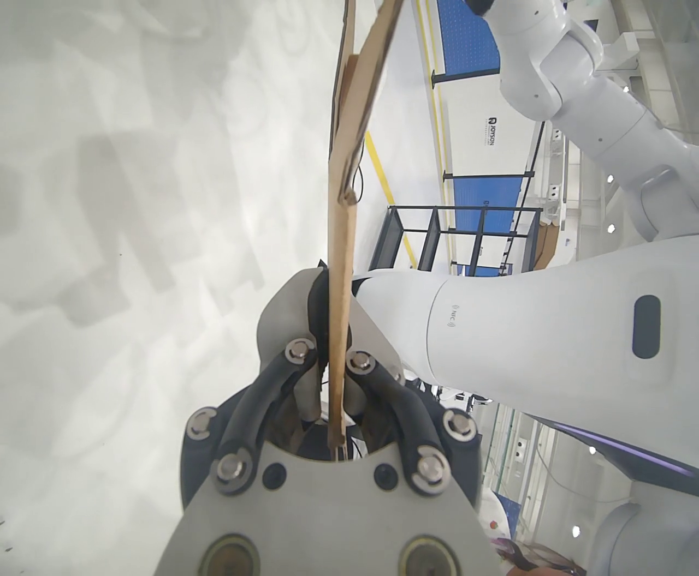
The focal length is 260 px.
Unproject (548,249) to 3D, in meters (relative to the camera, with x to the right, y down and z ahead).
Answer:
(1.338, -0.270, 1.577)

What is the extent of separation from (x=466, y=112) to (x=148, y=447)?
12.404 feet

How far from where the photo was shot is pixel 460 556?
4.4 centimetres

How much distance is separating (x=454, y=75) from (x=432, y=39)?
395mm

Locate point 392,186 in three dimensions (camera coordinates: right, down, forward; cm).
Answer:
(50.6, -90.8, 222.4)

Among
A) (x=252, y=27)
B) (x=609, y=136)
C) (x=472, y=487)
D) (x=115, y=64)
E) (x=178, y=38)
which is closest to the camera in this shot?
(x=472, y=487)

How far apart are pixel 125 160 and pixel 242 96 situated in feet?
0.447

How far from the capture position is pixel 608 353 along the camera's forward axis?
0.872 feet

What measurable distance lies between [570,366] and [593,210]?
18.610 ft

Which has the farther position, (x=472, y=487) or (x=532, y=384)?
(x=532, y=384)

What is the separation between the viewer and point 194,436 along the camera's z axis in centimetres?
6.8

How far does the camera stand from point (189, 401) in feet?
0.812

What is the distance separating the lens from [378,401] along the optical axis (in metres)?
0.079

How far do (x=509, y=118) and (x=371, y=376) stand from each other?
3773mm

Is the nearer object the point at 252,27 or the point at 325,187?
the point at 252,27

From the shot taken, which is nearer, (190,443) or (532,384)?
(190,443)

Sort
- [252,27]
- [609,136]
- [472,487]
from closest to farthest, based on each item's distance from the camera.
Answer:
[472,487] < [252,27] < [609,136]

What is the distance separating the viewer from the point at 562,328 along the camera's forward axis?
312 mm

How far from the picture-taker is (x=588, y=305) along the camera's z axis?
301 millimetres

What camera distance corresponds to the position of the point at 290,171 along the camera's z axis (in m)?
0.328

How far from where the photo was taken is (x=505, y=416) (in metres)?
4.771

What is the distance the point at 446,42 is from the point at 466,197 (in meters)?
1.866

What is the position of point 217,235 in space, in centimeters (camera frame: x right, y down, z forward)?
(-11.3, -5.5, 25.0)
